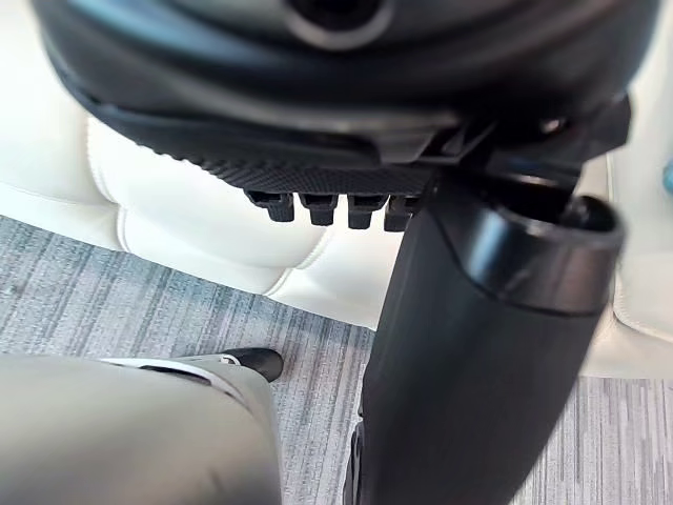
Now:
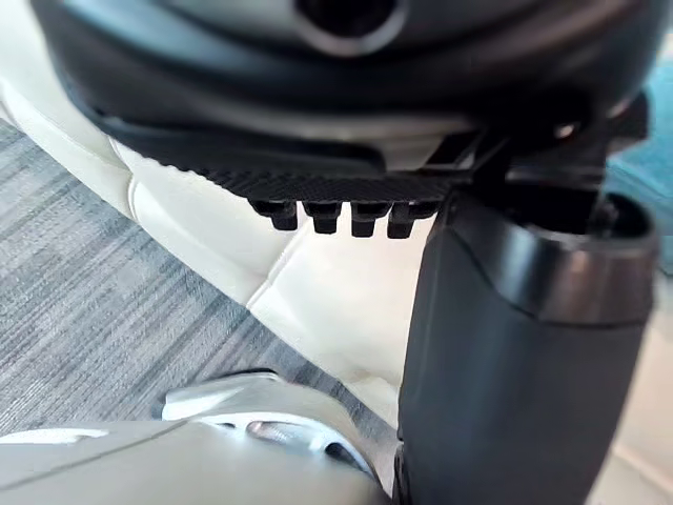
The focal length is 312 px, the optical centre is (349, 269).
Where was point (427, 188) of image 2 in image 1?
on the gripper
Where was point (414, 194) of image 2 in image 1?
on the gripper
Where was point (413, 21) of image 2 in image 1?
on the gripper
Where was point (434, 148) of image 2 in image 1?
on the gripper
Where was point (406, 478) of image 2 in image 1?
on the gripper
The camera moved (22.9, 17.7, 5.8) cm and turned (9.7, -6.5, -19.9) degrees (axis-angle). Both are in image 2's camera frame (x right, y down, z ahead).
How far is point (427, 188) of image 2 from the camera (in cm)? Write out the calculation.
Match in image 1: it moves with the camera, so can't triangulate
Depth by eye ≈ 6.3 cm
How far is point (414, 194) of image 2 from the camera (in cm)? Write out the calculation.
Match in image 1: it moves with the camera, so can't triangulate
Depth by eye ≈ 6.7 cm
